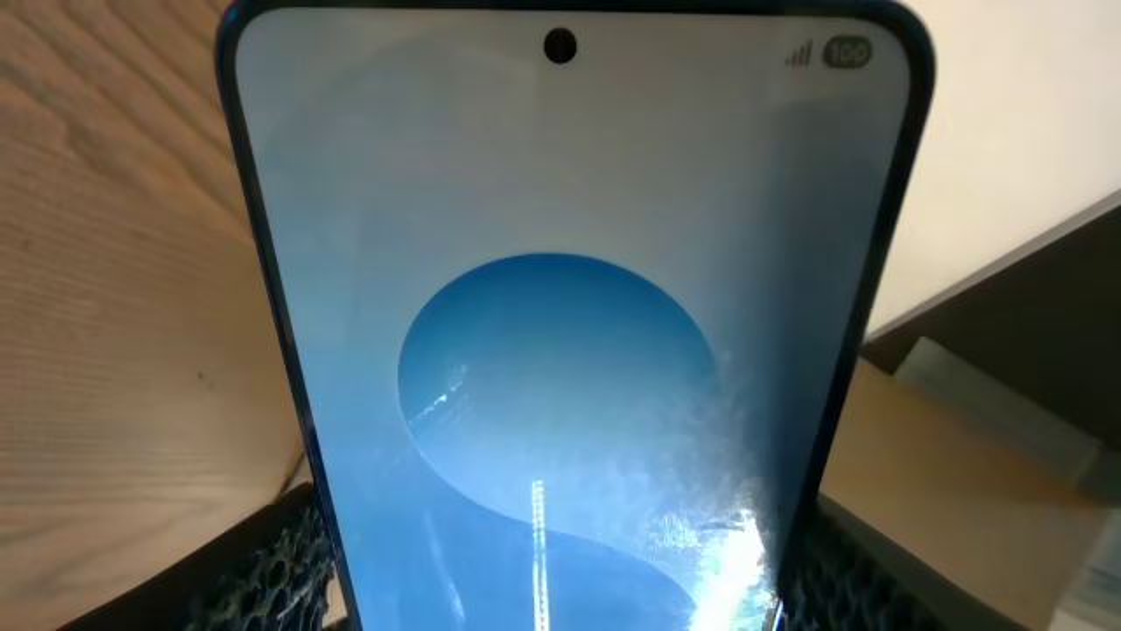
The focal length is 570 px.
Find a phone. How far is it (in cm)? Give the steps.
Location: (573, 184)
Edge pixels: (274, 315), (866, 315)
Size in pixels = 866 - 274 = 592 px
Real size ~ 7.7 cm
Distance = focal length * real size / size in pixels = 570 * 7.7 / 592 = 7.4 cm
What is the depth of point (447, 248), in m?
0.071
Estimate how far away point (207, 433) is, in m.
0.358
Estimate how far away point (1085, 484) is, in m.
0.811
